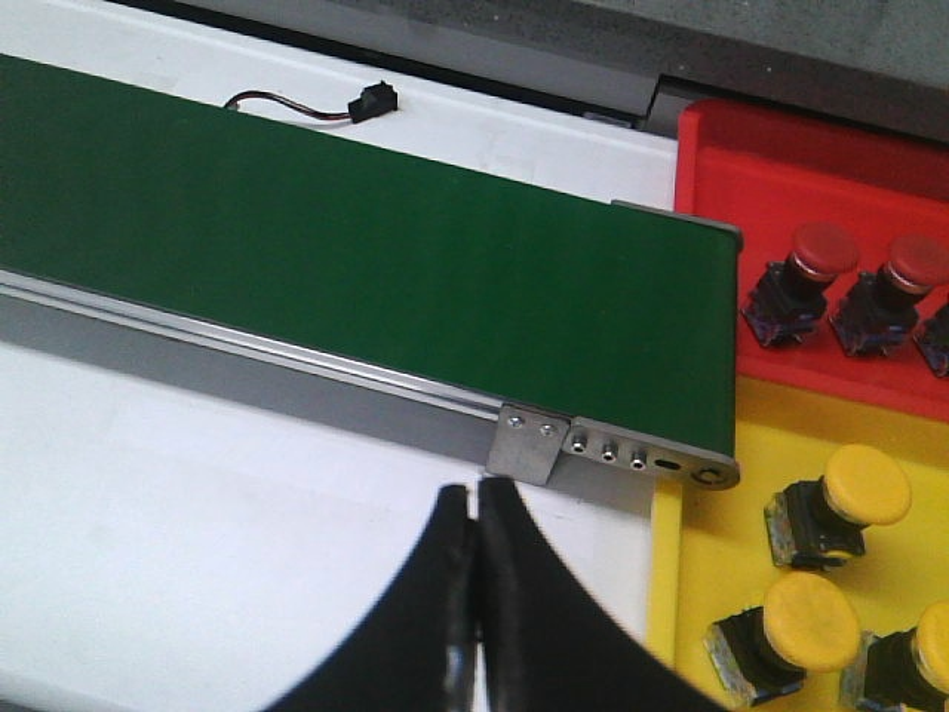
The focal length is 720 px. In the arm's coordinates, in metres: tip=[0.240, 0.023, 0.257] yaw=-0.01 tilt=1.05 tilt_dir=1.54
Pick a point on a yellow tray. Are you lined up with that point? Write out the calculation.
Yellow tray: at (713, 571)
Where the gripper would land if lowered straight down: below the image
Offset right in the image: about 0.128 m
Offset up in the image: about 0.095 m
Image right, in the arm's axes = (cos(yaw), sin(yaw)) = (cos(-0.01), sin(-0.01)) = (1.000, -0.010)
Image up, in the arm's axes = (-sin(yaw), cos(yaw)) = (0.010, 1.000)
Move = offset right * image right + offset up * image up = 0.128 * (1.000, -0.010) + 0.095 * (0.010, 1.000) = (0.129, 0.094) m
New position = tip + move = (0.240, 0.023) + (0.129, 0.094) = (0.369, 0.117) m
Distance to move = sqrt(0.129^2 + 0.094^2) = 0.160 m
Lined up (within 0.02 m)? 0.160 >= 0.02, so no
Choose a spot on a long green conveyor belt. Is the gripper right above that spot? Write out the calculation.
Long green conveyor belt: at (156, 208)
Where the gripper would land if lowered straight down: below the image
Offset right in the image: about -0.165 m
Offset up in the image: about 0.257 m
Image right, in the arm's axes = (cos(yaw), sin(yaw)) = (cos(-0.01), sin(-0.01)) = (1.000, -0.010)
Image up, in the arm's axes = (-sin(yaw), cos(yaw)) = (0.010, 1.000)
Move = offset right * image right + offset up * image up = -0.165 * (1.000, -0.010) + 0.257 * (0.010, 1.000) = (-0.162, 0.259) m
New position = tip + move = (0.240, 0.023) + (-0.162, 0.259) = (0.078, 0.282) m
Distance to move = sqrt((-0.162)^2 + 0.259^2) = 0.305 m
Lined up (within 0.02 m)? 0.305 >= 0.02, so no
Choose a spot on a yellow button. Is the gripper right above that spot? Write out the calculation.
Yellow button: at (811, 626)
Where the gripper would land if lowered straight down: below the image
Offset right in the image: about 0.137 m
Offset up in the image: about 0.044 m
Image right, in the arm's axes = (cos(yaw), sin(yaw)) = (cos(-0.01), sin(-0.01)) = (1.000, -0.010)
Image up, in the arm's axes = (-sin(yaw), cos(yaw)) = (0.010, 1.000)
Move = offset right * image right + offset up * image up = 0.137 * (1.000, -0.010) + 0.044 * (0.010, 1.000) = (0.137, 0.043) m
New position = tip + move = (0.240, 0.023) + (0.137, 0.043) = (0.377, 0.066) m
Distance to move = sqrt(0.137^2 + 0.043^2) = 0.144 m
Lined up (within 0.02 m)? 0.144 >= 0.02, so no
